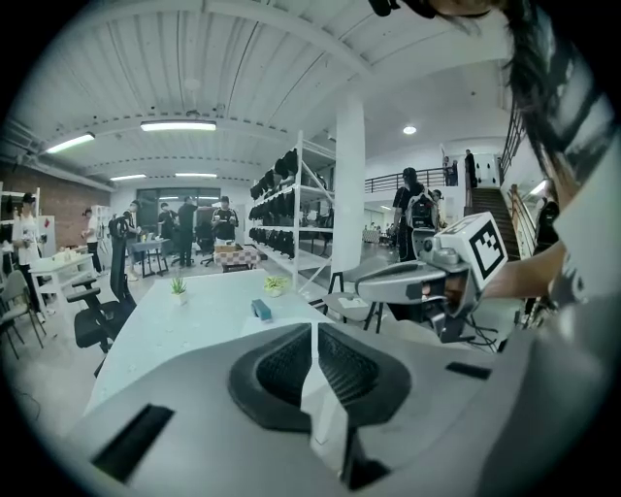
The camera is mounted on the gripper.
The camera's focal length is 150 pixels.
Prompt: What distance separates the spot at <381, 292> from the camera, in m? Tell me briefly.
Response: Close to 0.16 metres.

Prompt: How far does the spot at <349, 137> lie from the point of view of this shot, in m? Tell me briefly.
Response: About 1.34 metres.

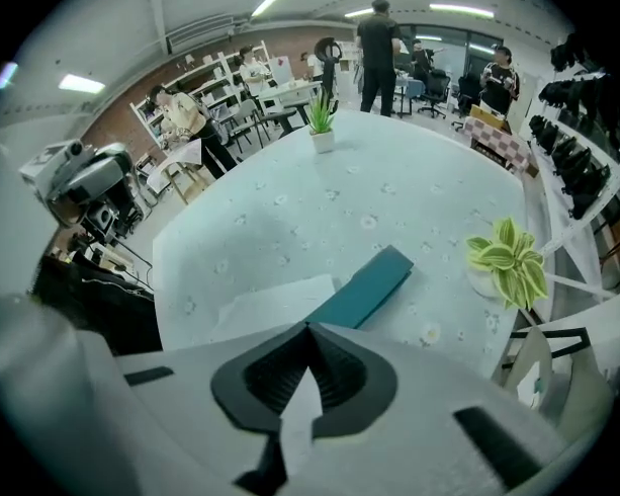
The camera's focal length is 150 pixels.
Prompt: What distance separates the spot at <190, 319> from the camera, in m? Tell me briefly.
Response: Close to 0.18 metres.

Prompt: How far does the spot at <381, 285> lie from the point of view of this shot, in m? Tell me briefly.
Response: About 0.11 metres.

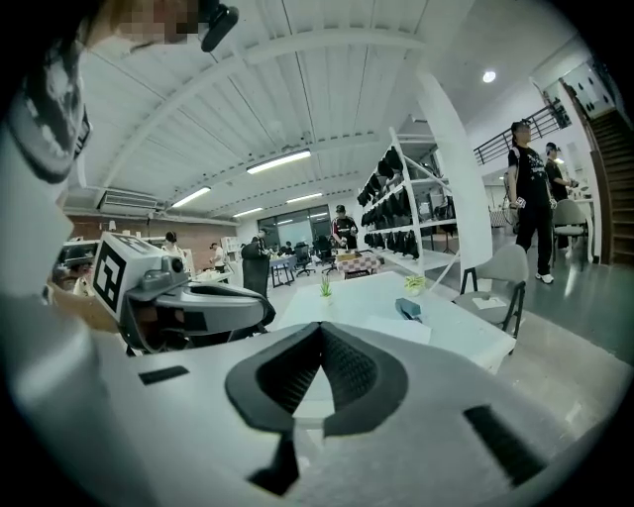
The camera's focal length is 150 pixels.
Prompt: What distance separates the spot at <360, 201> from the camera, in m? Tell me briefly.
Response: Close to 3.02 metres.

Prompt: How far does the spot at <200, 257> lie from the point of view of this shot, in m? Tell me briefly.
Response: About 3.85 metres.

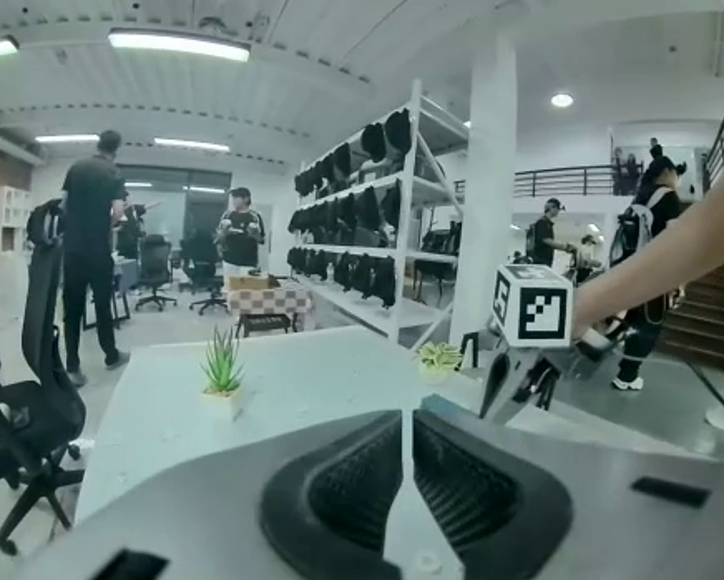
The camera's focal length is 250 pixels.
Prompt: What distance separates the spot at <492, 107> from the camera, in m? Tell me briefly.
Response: Close to 1.23 metres.

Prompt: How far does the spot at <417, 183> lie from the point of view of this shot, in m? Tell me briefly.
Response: About 1.35 metres.

